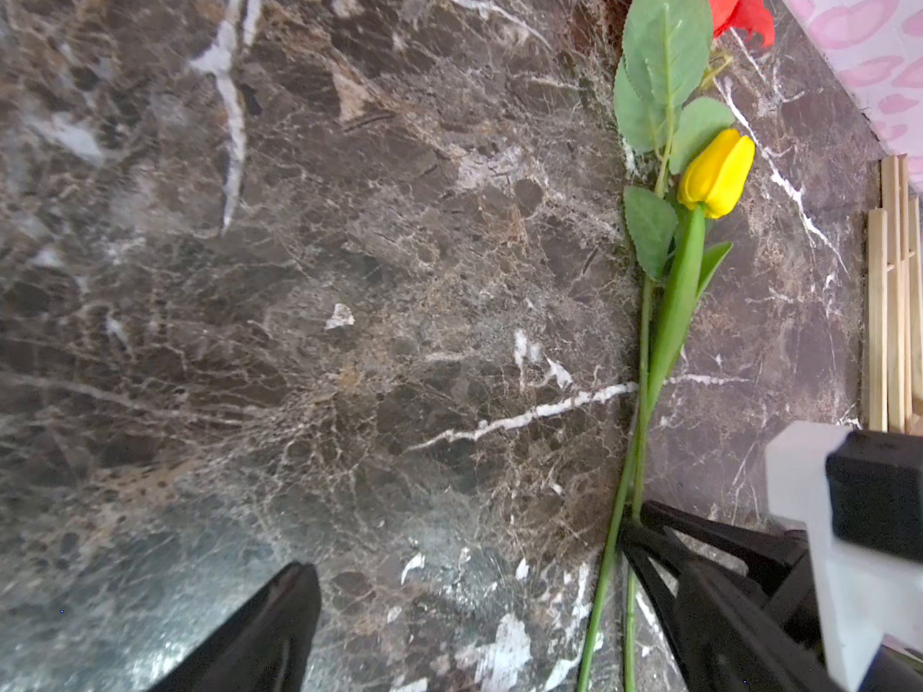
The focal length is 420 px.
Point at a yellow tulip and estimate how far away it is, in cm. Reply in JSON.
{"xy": [715, 174], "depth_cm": 23.5}
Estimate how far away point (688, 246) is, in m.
0.24
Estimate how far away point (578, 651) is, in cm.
23.7
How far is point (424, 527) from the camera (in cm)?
17.9
